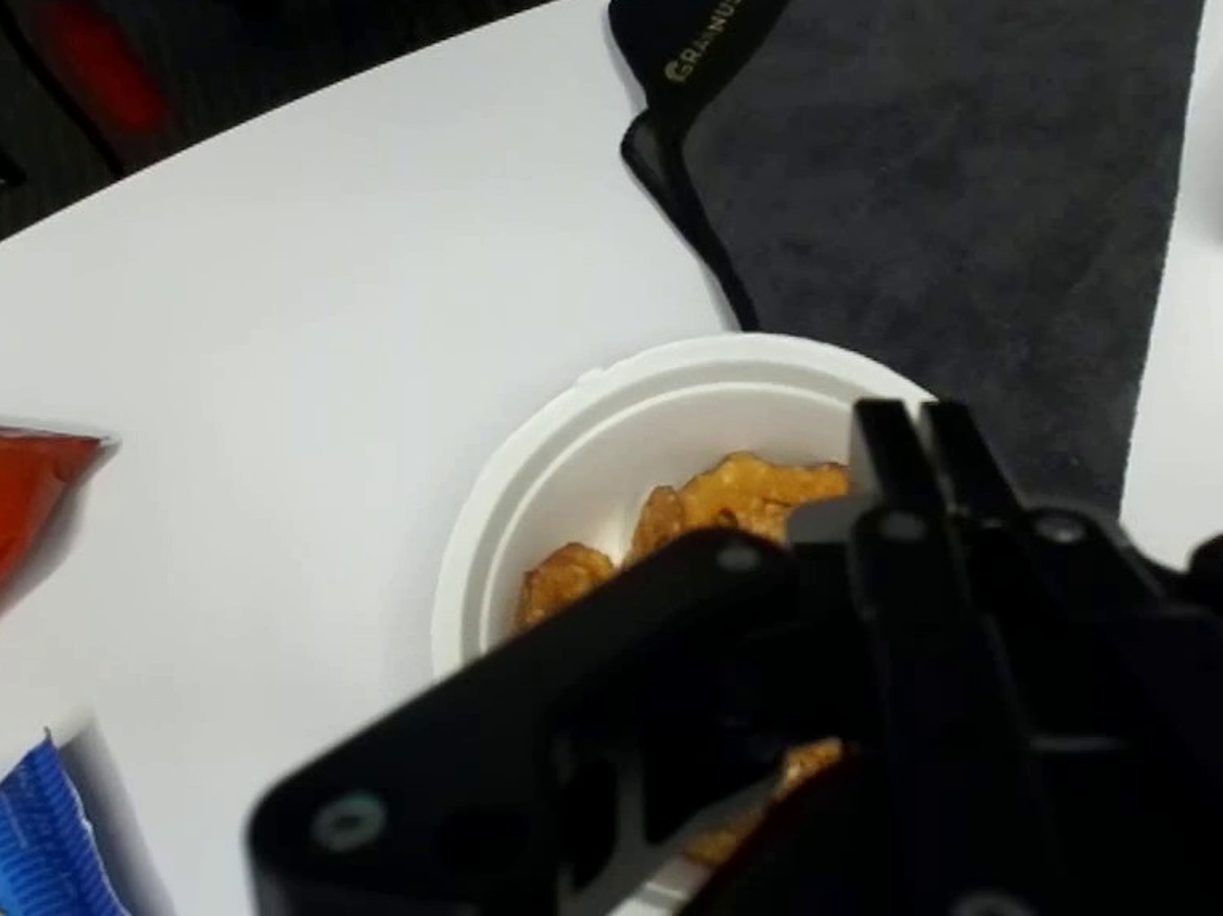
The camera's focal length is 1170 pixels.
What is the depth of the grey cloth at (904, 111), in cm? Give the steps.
Actual span ≈ 19.4 cm
Edges: (638, 72), (1178, 151)
Span in pixels = √((1178 - 638)² + (151 - 72)²) = 546 px
Depth = focal length × actual span / span in pixels = 1170 × 19.4 / 546 = 41.6 cm
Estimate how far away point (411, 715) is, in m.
0.097
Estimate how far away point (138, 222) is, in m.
0.425
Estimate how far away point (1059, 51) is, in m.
0.431
